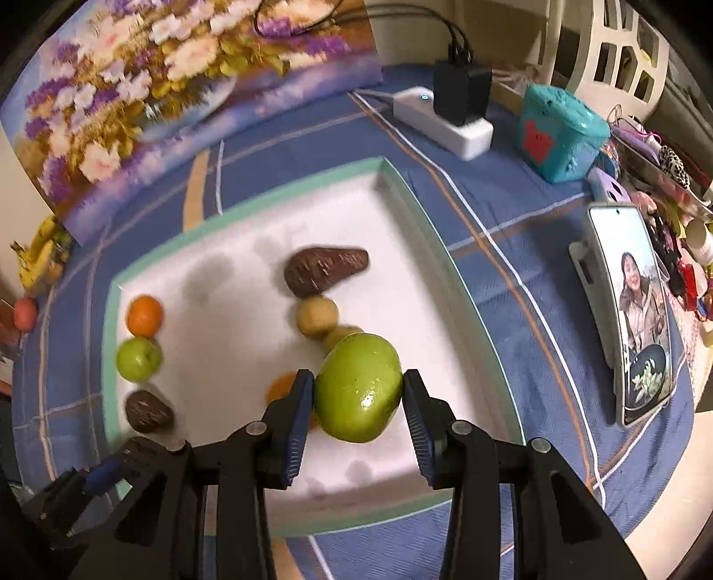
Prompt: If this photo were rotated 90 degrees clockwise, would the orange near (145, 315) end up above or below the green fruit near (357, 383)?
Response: above

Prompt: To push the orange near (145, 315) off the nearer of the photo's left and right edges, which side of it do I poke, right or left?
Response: right

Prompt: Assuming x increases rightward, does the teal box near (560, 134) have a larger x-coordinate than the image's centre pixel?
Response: yes

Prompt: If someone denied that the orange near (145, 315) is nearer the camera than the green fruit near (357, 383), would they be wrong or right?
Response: right

